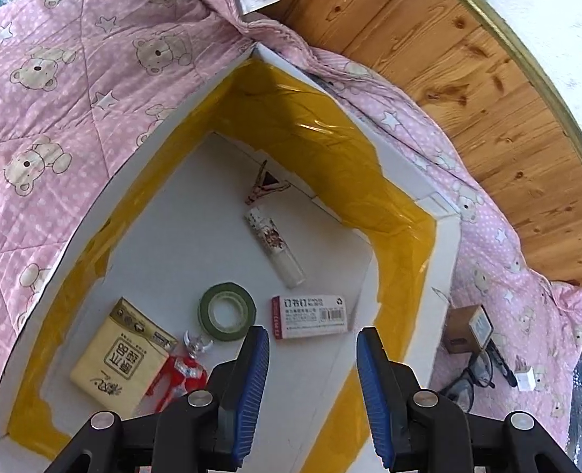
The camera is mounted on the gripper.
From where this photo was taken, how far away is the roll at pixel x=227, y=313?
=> 26.0 centimetres.
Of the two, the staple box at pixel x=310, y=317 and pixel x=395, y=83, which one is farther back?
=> Pixel x=395, y=83.
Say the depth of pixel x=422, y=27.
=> 30.0 centimetres.
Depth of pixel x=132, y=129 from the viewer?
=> 26.5 centimetres.
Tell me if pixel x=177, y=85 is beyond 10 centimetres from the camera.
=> Yes.
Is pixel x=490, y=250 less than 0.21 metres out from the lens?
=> No.
